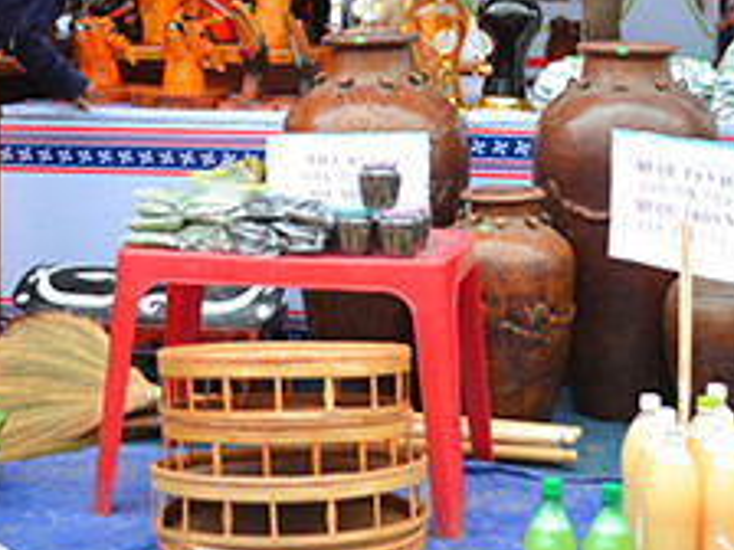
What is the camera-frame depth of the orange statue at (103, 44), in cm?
556.2
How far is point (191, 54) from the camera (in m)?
5.488
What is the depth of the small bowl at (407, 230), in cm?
313.7
